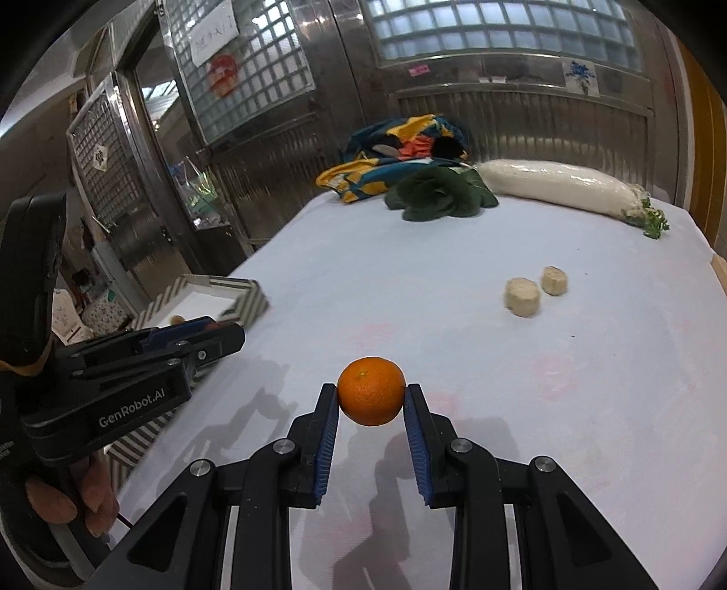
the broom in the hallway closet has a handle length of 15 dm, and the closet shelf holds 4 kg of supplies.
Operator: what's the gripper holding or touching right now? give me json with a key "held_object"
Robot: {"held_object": "orange"}
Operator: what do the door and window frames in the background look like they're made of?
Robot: they look like they're made of shiny metal.
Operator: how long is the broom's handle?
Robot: the broom's handle is 15 dm long.
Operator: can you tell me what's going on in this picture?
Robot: a black gripper holds up an orange over a white-covered table with a long white vegetable, some leafy greens and a bunched-up colorful cloth item toward the back.
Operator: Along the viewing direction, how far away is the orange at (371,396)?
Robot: 112mm or so.
